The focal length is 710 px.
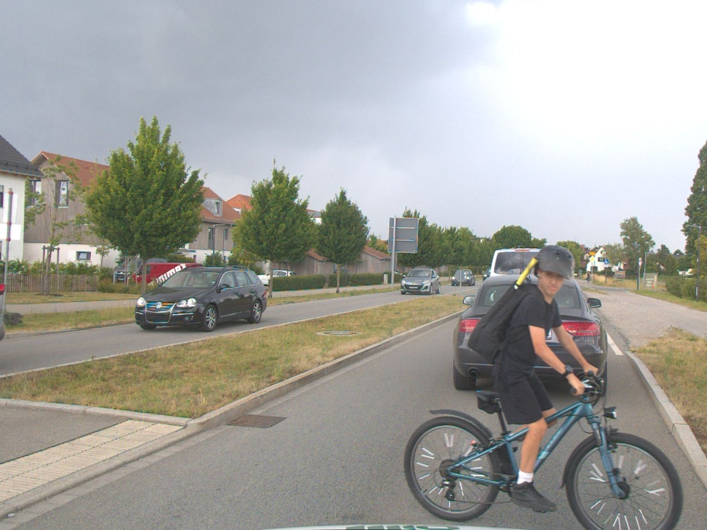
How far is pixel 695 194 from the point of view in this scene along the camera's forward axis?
72182mm

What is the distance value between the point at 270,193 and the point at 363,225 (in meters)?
12.6

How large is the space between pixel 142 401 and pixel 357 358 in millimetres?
4497

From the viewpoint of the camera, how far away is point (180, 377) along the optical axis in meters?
9.20

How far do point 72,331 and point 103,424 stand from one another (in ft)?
33.6

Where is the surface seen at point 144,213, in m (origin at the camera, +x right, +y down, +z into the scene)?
(-7.56, -1.75, 25.87)

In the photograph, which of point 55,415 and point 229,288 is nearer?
point 55,415

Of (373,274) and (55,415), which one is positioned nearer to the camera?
(55,415)

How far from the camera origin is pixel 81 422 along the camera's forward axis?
673 cm

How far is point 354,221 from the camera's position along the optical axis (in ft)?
164

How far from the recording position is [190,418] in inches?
270

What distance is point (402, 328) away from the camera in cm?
1608

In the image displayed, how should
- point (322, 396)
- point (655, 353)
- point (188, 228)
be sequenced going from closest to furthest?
point (322, 396), point (655, 353), point (188, 228)

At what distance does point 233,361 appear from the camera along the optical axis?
10.6 metres

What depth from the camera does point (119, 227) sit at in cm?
2628

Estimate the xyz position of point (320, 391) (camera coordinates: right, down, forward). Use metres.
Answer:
(-0.41, 1.48, 8.78)

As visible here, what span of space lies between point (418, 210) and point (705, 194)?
29.2 metres

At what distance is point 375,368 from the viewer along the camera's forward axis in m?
10.8

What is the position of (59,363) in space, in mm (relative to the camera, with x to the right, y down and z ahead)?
(-4453, 1429, 10897)

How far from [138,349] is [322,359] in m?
3.95

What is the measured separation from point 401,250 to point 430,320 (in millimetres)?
42226

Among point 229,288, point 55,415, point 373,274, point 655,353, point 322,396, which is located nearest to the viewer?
point 55,415

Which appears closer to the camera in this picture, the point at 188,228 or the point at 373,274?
the point at 188,228
